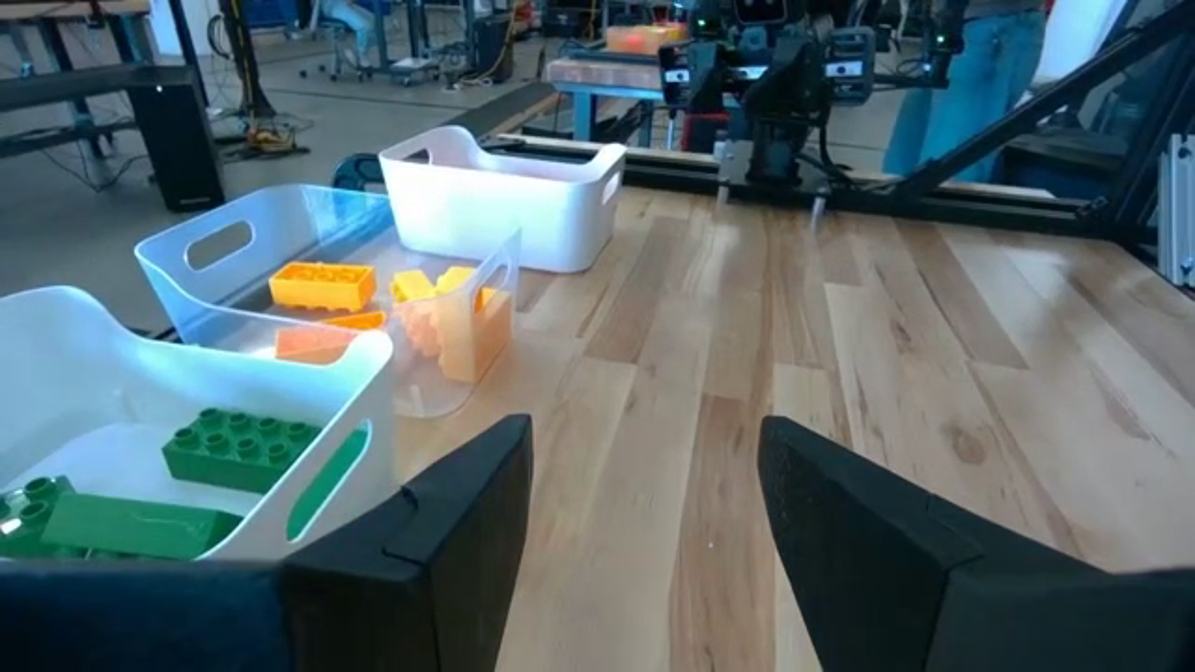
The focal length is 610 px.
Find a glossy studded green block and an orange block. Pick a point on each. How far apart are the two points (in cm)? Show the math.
Glossy studded green block: at (234, 450), depth ≈ 28.5 cm
Orange block: at (305, 344), depth ≈ 33.2 cm
Gap across the image ≈ 5.1 cm
Depth gap = 33.2 - 28.5 = 4.7 cm
Distance = √(gap across the image² + depth gap²) = √(5.1² + 4.7²) = 6.9 cm
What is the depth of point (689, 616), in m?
0.251
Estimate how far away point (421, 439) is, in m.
0.334
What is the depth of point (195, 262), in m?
0.395
